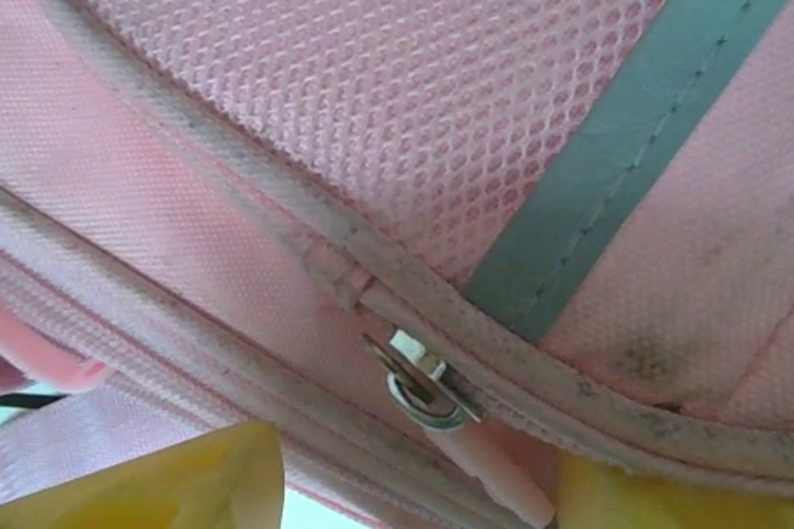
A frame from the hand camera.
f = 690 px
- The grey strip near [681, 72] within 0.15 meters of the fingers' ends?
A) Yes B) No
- A
